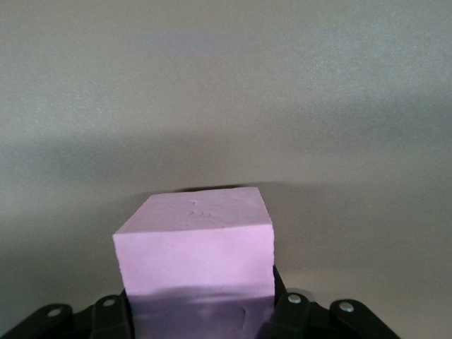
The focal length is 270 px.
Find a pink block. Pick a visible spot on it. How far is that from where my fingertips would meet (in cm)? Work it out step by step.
Where the fingertips would meet: pixel (209, 270), depth: about 16.4 cm
Pink block: pixel (195, 254), depth: about 10.7 cm
Ahead = object depth - fingertip depth = 10.7 - 16.4 = -5.7 cm
Right of the fingertips: about -0.2 cm
Down from the fingertips: about -2.7 cm
Straight-line distance = sqrt(ahead^2 + right^2 + down^2) = sqrt((-5.7)^2 + (-0.2)^2 + (-2.7)^2) = 6.3 cm
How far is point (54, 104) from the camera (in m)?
0.170
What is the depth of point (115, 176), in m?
0.179
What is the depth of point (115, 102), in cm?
16.9
